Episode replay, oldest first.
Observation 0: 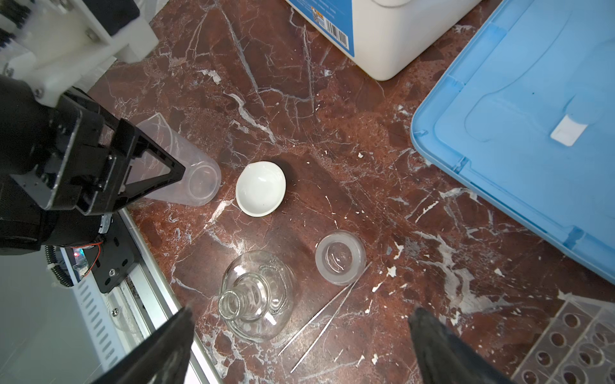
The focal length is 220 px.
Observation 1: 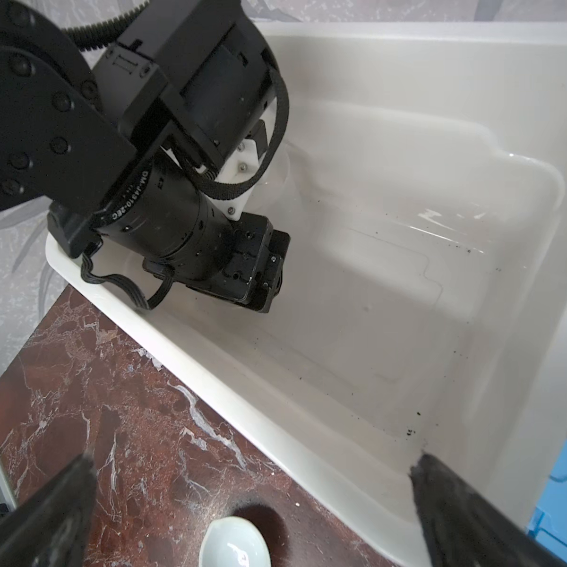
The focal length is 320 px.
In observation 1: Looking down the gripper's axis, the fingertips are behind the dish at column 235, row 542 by 9cm.
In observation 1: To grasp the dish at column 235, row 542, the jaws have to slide left.
